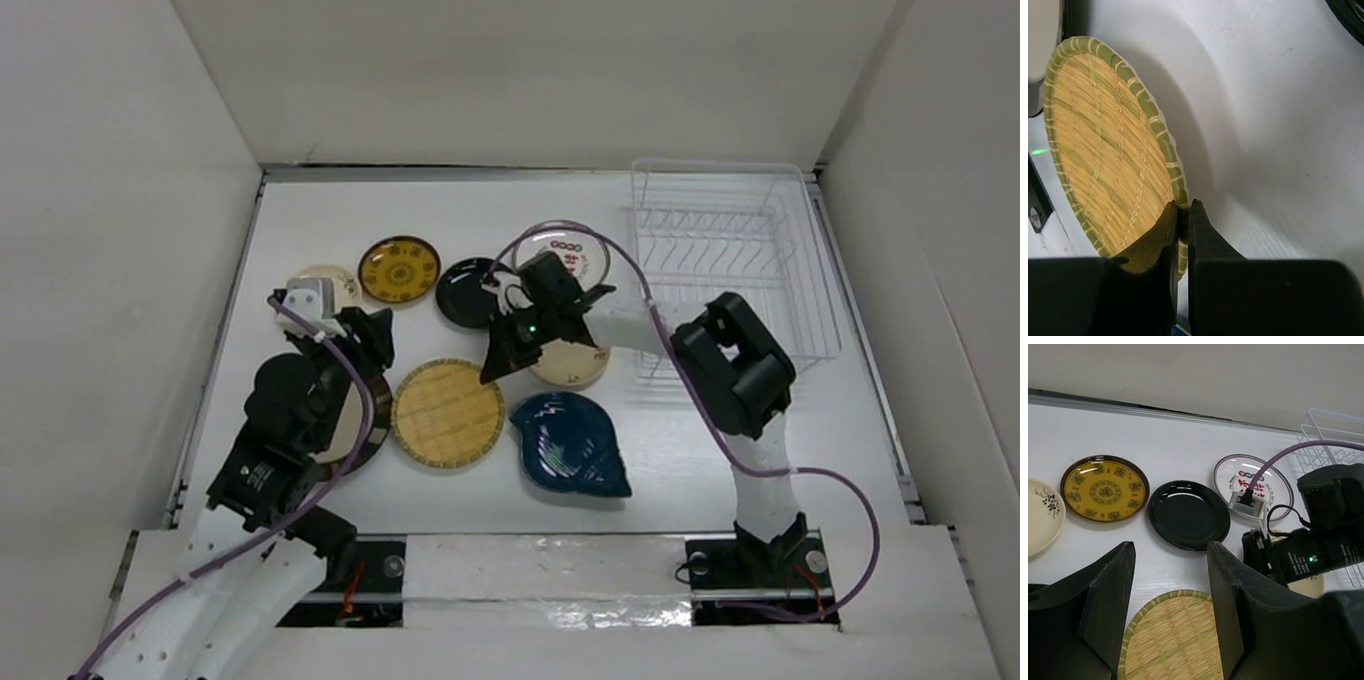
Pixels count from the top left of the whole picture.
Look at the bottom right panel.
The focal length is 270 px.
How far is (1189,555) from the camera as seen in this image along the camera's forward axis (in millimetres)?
452

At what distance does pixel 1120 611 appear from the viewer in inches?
4.45

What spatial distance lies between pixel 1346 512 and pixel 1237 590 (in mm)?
268

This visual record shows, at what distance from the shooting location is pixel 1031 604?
6.2 cm

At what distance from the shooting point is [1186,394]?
65.8 cm

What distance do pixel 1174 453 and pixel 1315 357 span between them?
15.79 inches

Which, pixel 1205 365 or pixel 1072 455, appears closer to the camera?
pixel 1072 455

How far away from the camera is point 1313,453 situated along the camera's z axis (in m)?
0.736

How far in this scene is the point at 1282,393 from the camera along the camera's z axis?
2.319 feet

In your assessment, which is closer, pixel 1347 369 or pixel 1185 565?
pixel 1185 565

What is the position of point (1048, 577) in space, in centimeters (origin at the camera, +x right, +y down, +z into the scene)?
(-20.5, 9.1, 36.4)

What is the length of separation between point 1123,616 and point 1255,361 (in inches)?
25.91

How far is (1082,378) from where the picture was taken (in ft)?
1.899

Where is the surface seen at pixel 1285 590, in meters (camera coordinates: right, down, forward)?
(0.026, 0.023, 0.081)

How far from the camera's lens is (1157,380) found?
61.6 cm

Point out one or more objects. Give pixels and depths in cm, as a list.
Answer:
- woven plate (1171, 641): 35.4 cm

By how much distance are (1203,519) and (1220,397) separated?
35.3 cm

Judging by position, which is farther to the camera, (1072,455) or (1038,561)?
(1072,455)
